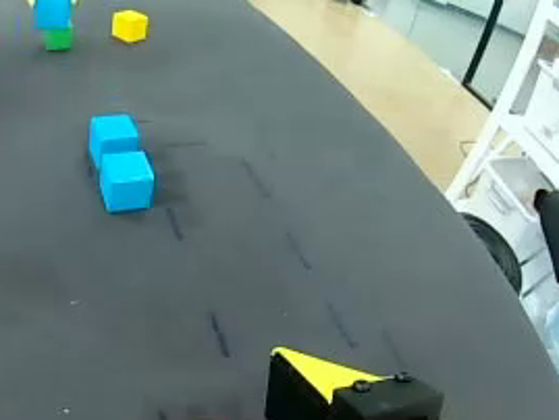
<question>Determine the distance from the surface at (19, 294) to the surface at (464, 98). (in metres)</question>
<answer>3.508 meters</answer>
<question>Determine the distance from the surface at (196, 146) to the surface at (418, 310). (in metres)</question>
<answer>0.227 meters</answer>
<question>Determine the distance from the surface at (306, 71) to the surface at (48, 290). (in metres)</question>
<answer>0.440 meters</answer>
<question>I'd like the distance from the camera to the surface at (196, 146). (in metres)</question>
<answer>0.370 meters</answer>
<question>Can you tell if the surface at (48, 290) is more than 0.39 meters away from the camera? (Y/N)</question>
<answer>N</answer>
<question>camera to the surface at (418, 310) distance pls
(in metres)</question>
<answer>0.318 meters</answer>
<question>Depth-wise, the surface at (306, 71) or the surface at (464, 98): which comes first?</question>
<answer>the surface at (306, 71)</answer>
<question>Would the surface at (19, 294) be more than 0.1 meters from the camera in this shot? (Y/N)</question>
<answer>Y</answer>
